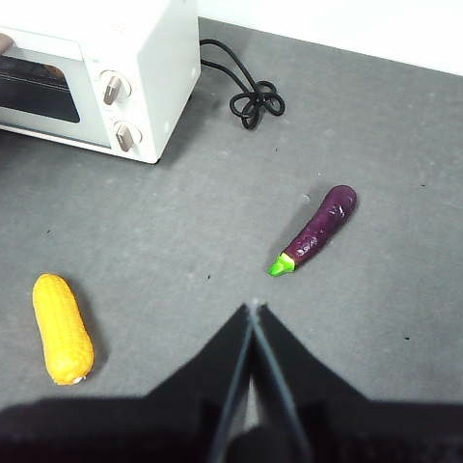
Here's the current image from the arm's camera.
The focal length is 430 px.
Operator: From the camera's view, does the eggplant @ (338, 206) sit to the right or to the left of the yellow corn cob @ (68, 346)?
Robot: right
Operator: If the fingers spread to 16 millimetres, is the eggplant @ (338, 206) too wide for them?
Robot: yes
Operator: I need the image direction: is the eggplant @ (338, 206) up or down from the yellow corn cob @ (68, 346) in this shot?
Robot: up
